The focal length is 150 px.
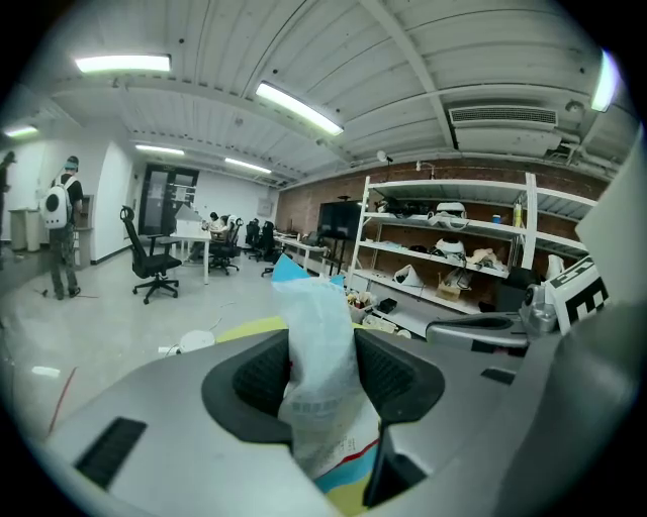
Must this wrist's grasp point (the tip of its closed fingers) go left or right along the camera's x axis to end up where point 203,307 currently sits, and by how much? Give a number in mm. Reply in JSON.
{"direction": "left", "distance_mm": 1489}

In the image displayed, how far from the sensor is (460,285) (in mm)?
1268

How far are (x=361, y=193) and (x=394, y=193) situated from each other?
40.15 inches

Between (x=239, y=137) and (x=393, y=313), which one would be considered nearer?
(x=393, y=313)

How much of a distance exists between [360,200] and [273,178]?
12.678 feet

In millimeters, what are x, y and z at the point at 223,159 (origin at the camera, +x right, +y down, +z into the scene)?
(-2940, -2976, 3783)

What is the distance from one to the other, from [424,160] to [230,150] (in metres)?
4.560

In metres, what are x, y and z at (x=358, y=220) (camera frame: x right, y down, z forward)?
(0.663, -0.627, 2.614)

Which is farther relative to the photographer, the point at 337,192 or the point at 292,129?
the point at 337,192

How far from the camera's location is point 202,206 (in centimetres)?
460.2

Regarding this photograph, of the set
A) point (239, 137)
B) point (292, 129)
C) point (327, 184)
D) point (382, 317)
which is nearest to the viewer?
point (382, 317)

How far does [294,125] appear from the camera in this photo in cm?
224.0

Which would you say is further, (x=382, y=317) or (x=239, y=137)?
(x=239, y=137)

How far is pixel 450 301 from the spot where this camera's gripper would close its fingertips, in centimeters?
191.1

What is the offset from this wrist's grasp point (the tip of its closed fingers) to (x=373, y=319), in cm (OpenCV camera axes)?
(66.2, 74.9, 169.8)

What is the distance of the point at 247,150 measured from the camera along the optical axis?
3.472 meters

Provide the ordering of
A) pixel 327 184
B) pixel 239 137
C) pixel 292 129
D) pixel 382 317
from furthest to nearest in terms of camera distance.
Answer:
pixel 327 184 → pixel 239 137 → pixel 292 129 → pixel 382 317

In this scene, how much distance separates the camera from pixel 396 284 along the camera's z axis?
183.2cm

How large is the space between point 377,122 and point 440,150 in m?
1.110

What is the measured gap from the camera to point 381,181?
2.754m

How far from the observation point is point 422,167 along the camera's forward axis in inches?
84.65

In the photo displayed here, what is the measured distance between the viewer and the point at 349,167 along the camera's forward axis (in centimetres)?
340.3

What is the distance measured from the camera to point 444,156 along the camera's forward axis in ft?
5.841

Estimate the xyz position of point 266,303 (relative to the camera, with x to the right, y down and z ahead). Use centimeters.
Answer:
(-78.7, 68.9, 212.5)

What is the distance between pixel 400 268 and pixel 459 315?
3.768ft

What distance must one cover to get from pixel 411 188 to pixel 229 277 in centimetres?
348.5

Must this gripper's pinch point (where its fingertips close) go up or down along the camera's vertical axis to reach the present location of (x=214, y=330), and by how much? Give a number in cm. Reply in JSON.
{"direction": "down", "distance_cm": 71.7}
